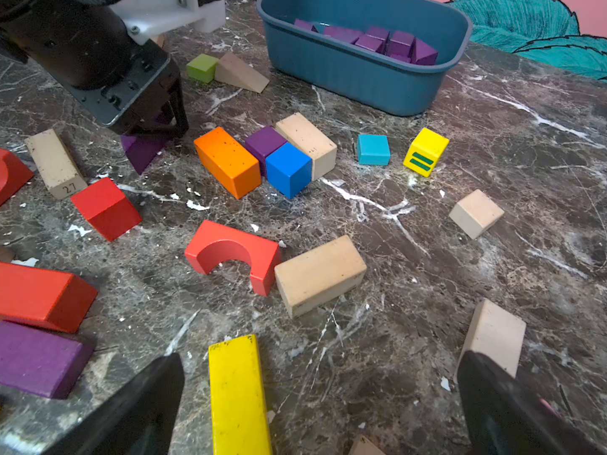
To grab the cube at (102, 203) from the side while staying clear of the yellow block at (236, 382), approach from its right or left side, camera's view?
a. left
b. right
a.

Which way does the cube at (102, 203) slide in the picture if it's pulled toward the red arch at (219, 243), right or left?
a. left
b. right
b.

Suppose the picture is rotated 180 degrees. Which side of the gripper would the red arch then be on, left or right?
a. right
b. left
a.

